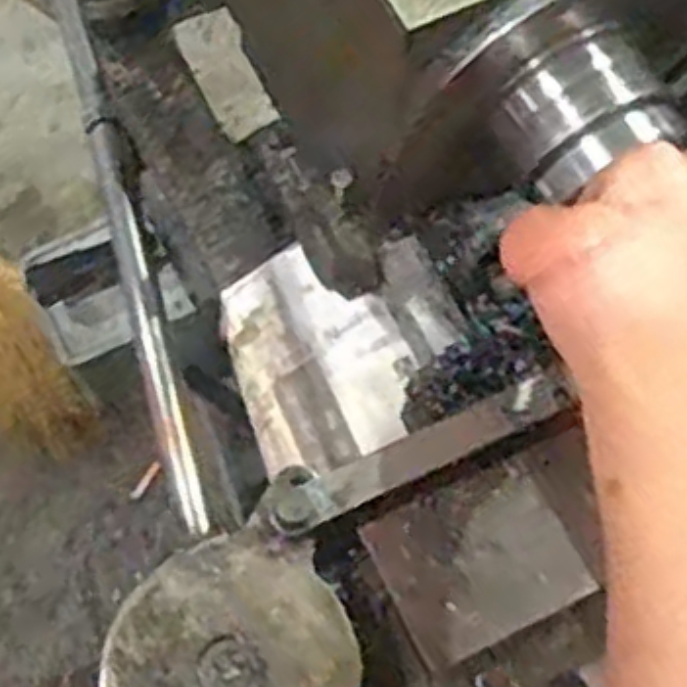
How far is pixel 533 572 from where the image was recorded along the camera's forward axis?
0.483 meters

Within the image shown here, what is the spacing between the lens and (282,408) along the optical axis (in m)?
0.677

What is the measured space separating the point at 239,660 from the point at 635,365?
0.195 meters

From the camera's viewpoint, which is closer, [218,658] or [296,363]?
[218,658]

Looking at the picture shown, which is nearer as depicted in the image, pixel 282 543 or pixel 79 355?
pixel 282 543

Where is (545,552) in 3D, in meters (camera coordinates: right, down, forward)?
(0.082, 0.085, 0.484)

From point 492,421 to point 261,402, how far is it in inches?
8.79

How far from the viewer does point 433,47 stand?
430mm

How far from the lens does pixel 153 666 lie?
45.7 cm

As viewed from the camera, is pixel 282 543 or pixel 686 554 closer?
pixel 686 554

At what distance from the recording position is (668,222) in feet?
1.293

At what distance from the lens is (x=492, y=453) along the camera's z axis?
1.631 ft

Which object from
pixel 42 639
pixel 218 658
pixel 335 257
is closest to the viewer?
pixel 218 658

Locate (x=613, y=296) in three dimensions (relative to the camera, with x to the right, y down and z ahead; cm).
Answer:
(8.9, -1.6, 39.2)

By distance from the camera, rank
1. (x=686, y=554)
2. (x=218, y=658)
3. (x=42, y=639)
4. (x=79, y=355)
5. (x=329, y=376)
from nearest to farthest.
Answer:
1. (x=686, y=554)
2. (x=218, y=658)
3. (x=329, y=376)
4. (x=79, y=355)
5. (x=42, y=639)

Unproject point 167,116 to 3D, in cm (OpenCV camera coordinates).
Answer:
(-11.5, -14.9, 74.4)

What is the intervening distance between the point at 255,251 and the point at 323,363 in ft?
0.304

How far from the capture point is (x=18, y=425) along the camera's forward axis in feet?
4.498

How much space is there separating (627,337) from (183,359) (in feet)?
1.787

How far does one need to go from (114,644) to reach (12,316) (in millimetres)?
1001

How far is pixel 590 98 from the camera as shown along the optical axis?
0.462 metres

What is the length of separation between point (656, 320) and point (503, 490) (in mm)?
133

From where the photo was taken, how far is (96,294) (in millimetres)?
751
